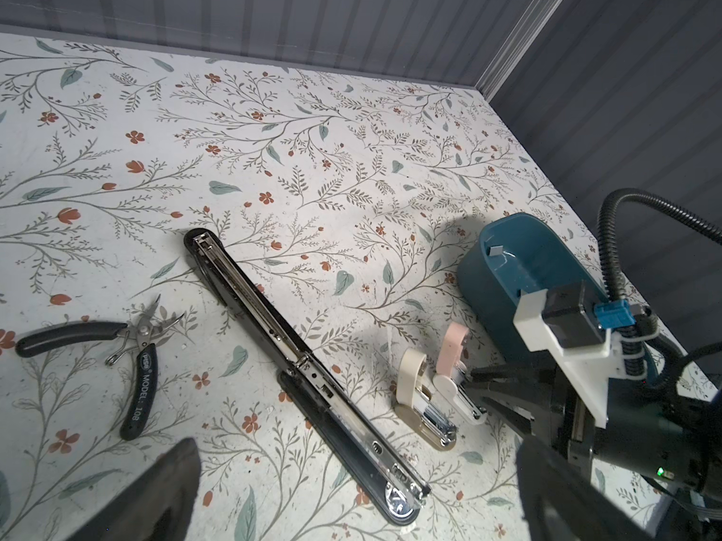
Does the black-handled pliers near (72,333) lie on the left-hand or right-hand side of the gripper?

Left, that's it.

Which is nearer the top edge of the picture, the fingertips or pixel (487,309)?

Pixel (487,309) is closer to the top edge than the fingertips.

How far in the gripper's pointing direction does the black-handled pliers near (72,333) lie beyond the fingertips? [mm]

About 125 millimetres, forward only.

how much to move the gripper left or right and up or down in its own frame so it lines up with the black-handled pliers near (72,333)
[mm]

It's 199 millimetres to the left and 51 millimetres down.

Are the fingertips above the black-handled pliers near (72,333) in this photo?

No.

